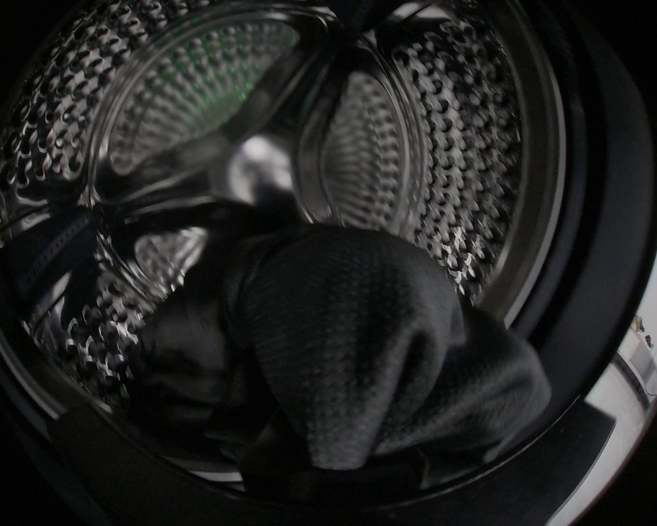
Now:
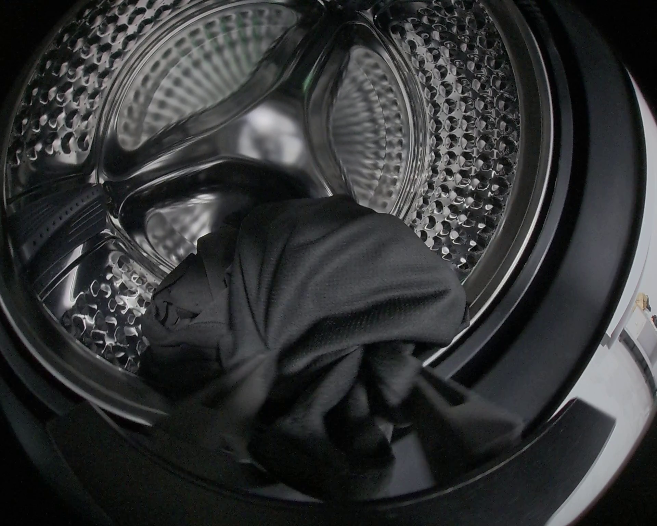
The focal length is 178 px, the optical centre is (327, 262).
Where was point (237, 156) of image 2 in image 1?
[226, 193]
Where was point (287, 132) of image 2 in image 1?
[278, 164]
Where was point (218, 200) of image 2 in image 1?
[208, 234]
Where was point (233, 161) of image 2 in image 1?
[223, 198]
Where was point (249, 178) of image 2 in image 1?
[238, 215]
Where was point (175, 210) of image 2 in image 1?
[166, 239]
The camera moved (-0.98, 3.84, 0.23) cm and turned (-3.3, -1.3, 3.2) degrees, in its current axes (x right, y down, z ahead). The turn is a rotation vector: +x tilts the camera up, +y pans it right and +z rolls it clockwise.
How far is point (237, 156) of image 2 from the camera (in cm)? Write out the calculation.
In image 1: (226, 193)
Lens distortion: too large to triangulate
Estimated depth ≈ 17.0 cm
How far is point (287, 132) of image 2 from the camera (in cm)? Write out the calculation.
In image 1: (278, 164)
Lens distortion: too large to triangulate
Estimated depth ≈ 17.3 cm
